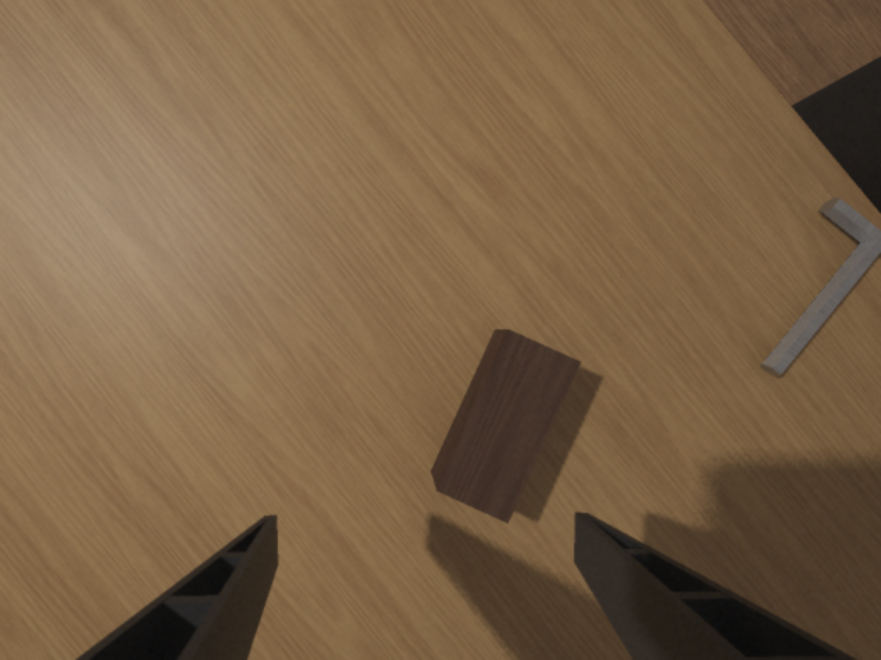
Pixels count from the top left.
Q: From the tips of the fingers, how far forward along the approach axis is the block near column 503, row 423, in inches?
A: Something like 1.7 inches.
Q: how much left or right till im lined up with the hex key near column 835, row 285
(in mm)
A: Estimate: 158 millimeters to the right.
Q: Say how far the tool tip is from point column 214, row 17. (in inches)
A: Approximately 8.0 inches.
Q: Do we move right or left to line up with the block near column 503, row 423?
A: Right, as far as I can tell.
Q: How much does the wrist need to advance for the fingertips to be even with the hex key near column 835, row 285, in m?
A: Something like 0.065 meters.
